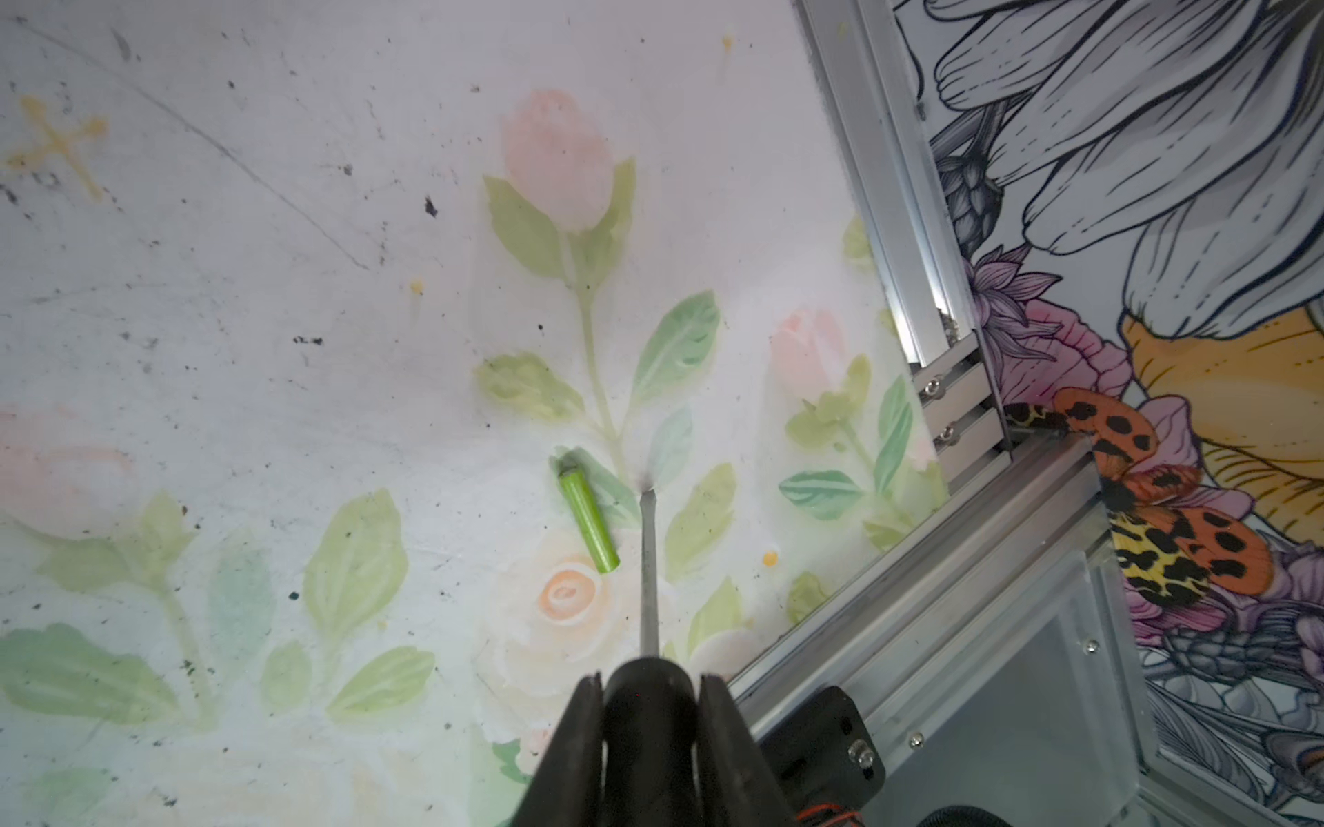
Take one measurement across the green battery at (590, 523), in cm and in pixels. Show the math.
True size ≈ 4.6 cm
Opposite edges: (565, 466), (612, 570)
Size in the image = √((612 - 565)² + (570 - 466)²) = 114 px
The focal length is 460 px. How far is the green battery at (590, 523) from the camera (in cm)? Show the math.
Depth = focal length × true size / size in the image = 460 × 4.6 / 114 = 18.6 cm
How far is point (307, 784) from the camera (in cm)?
17.6
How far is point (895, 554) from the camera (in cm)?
25.3
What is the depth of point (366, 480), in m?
0.168
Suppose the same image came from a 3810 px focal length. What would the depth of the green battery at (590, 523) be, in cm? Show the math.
Depth = focal length × true size / size in the image = 3810 × 4.6 / 114 = 153.7 cm
